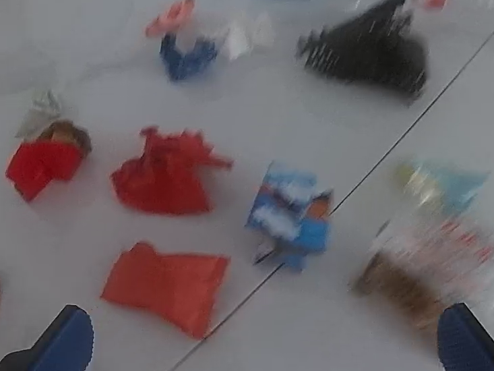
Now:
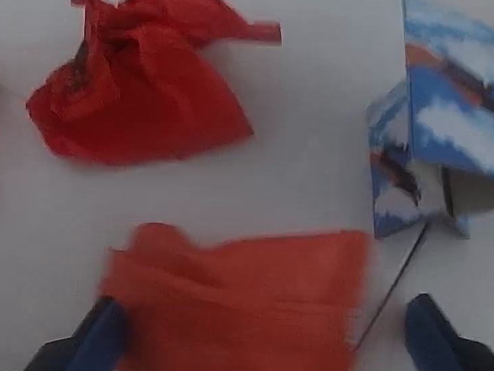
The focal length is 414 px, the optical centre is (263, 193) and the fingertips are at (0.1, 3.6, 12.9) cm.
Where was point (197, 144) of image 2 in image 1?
[184, 210]
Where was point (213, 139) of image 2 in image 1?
[191, 210]
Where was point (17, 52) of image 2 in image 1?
[101, 135]
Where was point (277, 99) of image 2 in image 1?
[226, 195]
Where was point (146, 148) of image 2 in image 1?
[162, 207]
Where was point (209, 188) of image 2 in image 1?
[186, 231]
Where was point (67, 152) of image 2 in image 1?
[125, 201]
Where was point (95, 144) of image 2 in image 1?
[139, 200]
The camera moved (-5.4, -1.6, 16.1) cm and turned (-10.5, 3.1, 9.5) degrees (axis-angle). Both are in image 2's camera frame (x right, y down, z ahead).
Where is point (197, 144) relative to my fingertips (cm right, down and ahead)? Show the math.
Same point in image 1: (184, 210)
Lens distortion: small
Without the rotation = (184, 210) rotated by (10.5, -3.1, -9.5) degrees = (158, 149)
Parallax in x = 158 - 197 = -39 px
Pixels from centre = 158 - 263 = -105 px
Depth = (focal length × move right - pixels from centre × move ahead) / parallax = (414 × (-5.4) - (-105) × 16.1) / (-39) = (-2235.6 - (-1690.5)) / (-39) = -545.1 / (-39) = 14.0 cm
Right of the camera = (x - centre x) × depth / focal length = (197 - 263) × 14.0 / 414 = -2.2 cm
Down from the camera = (y - centre y) × depth / focal length = (144 - 193) × 14.0 / 414 = -1.7 cm
From the fingertips = (right, down, depth) - fingertips = (-2.2, -1.7, 14.0) - (0.1, 3.6, 12.9) = (-2.3, -5.3, 1.1) cm
Between the fingers? no
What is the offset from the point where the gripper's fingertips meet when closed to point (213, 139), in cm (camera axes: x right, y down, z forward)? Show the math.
Same point in image 1: (191, 210)
Lens distortion: small
Without the rotation = (191, 210) rotated by (10.5, -3.1, -9.5) degrees = (165, 148)
Parallax in x = 165 - 213 = -48 px
Pixels from centre = 165 - 263 = -98 px
Depth = (focal length × move right - pixels from centre × move ahead) / parallax = (414 × (-5.4) - (-98) × 16.1) / (-48) = (-2235.6 - (-1577.8)) / (-48) = -657.8 / (-48) = 13.7 cm
Right of the camera = (x - centre x) × depth / focal length = (213 - 263) × 13.7 / 414 = -1.7 cm
Down from the camera = (y - centre y) × depth / focal length = (139 - 193) × 13.7 / 414 = -1.8 cm
From the fingertips = (right, down, depth) - fingertips = (-1.7, -1.8, 13.7) - (0.1, 3.6, 12.9) = (-1.8, -5.4, 0.8) cm
Between the fingers? no
